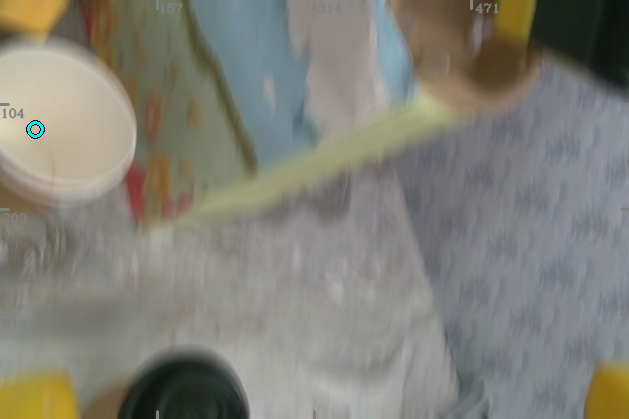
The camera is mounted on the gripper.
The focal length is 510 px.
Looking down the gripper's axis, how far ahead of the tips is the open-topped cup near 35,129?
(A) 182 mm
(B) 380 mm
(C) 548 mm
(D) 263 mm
D
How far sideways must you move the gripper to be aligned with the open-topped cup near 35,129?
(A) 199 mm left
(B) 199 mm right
A
